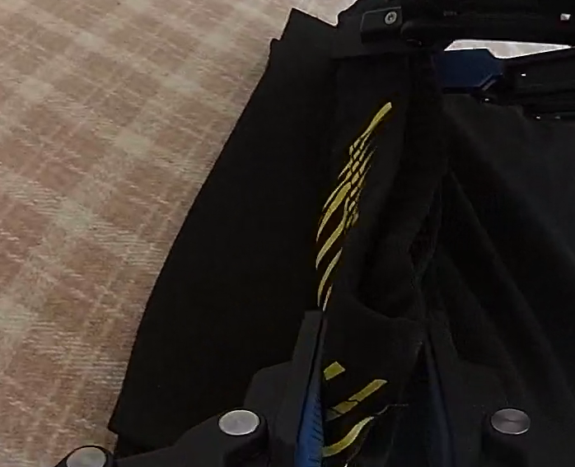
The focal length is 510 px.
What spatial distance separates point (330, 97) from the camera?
20.3 centimetres

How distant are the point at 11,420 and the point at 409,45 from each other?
17.3cm

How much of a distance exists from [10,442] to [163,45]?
6.77 inches

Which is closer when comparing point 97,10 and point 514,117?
point 97,10

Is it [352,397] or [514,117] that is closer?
[352,397]

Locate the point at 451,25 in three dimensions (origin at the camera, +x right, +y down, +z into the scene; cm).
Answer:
(4.9, -6.4, 14.1)

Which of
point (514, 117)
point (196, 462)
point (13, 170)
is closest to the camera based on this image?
point (196, 462)

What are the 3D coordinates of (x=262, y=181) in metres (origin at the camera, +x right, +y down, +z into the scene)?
(-0.009, -0.018, 0.173)

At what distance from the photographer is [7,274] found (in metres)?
0.137

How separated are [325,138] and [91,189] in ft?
0.286

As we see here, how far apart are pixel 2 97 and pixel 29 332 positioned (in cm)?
9.3

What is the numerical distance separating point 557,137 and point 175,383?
0.247 metres

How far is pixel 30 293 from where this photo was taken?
13.6cm

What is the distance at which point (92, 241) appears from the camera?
15.3 cm

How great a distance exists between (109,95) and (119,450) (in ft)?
0.426

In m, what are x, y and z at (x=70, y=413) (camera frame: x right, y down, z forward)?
(-0.060, 0.049, 0.123)

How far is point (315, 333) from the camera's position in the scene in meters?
0.108

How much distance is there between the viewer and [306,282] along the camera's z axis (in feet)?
0.511

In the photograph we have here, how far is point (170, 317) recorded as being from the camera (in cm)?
14.2

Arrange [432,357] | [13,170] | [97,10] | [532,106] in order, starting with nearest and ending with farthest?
[432,357] < [13,170] < [532,106] < [97,10]

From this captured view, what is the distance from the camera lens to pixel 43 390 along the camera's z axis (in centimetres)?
12.4

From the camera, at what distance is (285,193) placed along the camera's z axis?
0.565 ft
